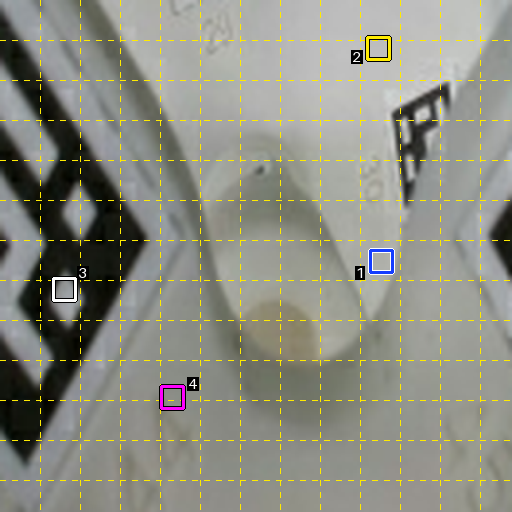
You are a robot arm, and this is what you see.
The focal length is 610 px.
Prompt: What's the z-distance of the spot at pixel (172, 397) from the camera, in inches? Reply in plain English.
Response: 2.6 inches from the camera.

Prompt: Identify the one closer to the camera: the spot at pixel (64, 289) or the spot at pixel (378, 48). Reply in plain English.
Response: That's the spot at pixel (64, 289).

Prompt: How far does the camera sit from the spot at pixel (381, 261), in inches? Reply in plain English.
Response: The spot at pixel (381, 261) sits about 8.5 inches away.

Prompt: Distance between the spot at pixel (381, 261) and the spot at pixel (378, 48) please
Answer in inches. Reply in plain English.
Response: My estimate is 1.6 inches.

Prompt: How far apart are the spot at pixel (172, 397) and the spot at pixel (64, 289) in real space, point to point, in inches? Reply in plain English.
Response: roughly 0.5 inches

